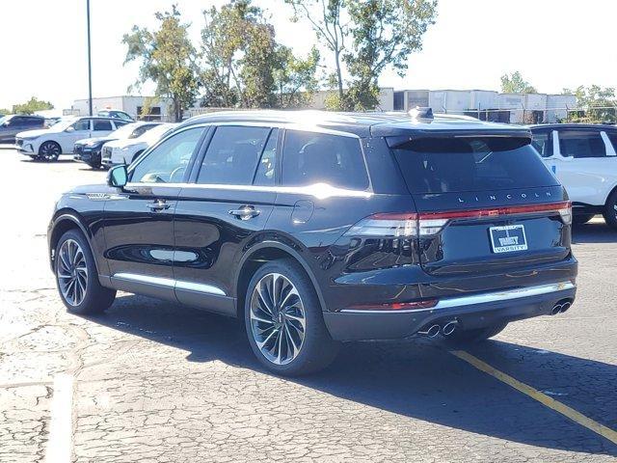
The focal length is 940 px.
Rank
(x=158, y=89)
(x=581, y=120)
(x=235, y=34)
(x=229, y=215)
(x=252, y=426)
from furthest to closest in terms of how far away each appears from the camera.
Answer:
(x=158, y=89), (x=235, y=34), (x=581, y=120), (x=229, y=215), (x=252, y=426)

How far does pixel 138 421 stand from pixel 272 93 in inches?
1626

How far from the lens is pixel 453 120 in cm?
694

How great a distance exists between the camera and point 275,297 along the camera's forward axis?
21.9 feet

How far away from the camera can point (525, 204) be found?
6.39 m

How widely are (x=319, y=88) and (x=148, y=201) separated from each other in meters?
34.9

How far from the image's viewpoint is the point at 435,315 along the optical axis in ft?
19.4

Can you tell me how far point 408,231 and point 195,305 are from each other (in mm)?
2226

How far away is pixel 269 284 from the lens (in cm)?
672

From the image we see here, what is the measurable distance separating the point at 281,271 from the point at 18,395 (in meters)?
1.95

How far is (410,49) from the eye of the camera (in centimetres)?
3825

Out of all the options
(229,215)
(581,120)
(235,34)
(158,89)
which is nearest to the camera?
(229,215)

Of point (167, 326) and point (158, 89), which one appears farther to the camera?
point (158, 89)

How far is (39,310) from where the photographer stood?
8.94 metres

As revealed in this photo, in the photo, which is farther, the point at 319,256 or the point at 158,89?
the point at 158,89

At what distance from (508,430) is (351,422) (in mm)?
923

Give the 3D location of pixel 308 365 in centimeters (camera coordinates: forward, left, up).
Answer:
(649, 0, -92)

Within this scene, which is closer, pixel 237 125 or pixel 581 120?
pixel 237 125

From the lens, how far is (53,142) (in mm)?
38000

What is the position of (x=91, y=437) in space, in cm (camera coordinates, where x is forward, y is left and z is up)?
(539, 125, -118)

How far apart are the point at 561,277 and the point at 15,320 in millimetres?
4851

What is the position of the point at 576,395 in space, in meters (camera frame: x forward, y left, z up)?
(6.12, -1.75, -1.07)

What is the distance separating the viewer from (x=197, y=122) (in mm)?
7719
